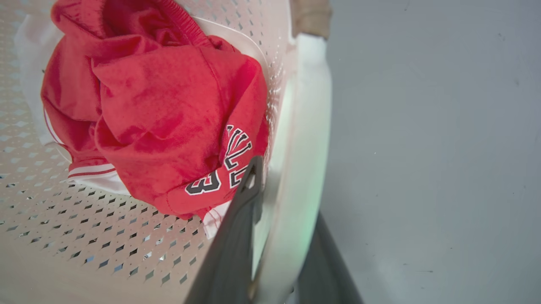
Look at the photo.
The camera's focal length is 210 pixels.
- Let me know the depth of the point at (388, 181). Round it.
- About 23cm from the camera.
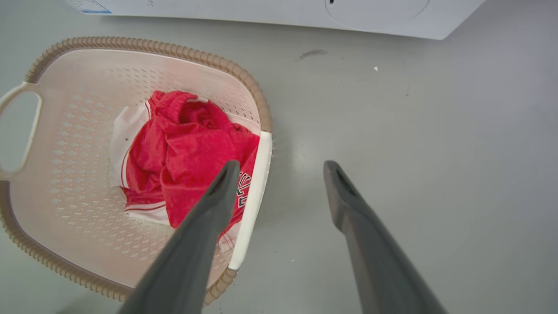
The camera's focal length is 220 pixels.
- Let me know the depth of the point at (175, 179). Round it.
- About 28cm from the camera.
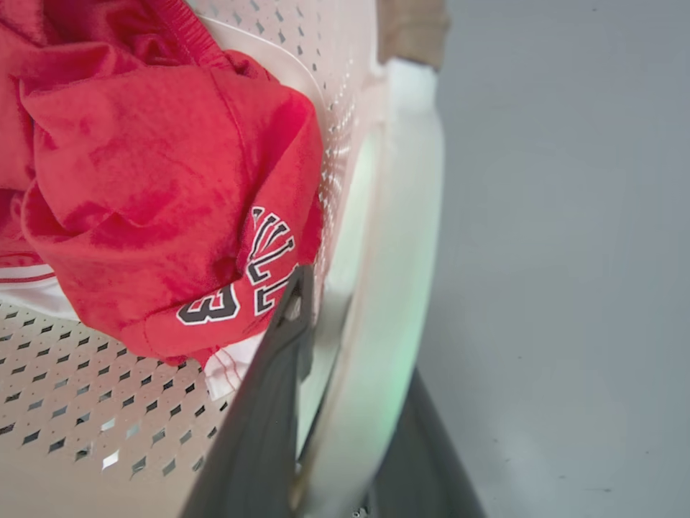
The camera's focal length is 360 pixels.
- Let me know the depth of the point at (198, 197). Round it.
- About 17cm from the camera.
